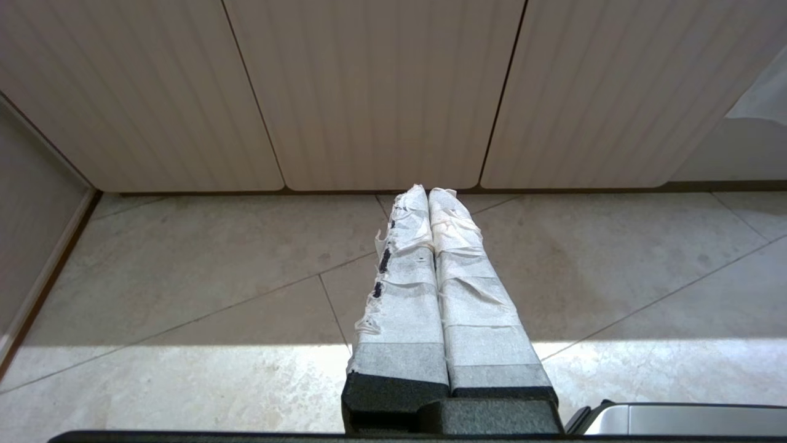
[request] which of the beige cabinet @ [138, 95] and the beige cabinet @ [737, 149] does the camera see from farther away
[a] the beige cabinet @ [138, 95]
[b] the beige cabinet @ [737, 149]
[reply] b
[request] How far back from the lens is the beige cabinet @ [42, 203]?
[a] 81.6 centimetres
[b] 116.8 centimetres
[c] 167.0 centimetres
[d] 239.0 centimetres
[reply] a
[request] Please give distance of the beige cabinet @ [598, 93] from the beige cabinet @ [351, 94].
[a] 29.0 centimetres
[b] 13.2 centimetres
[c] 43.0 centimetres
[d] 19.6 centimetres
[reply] c
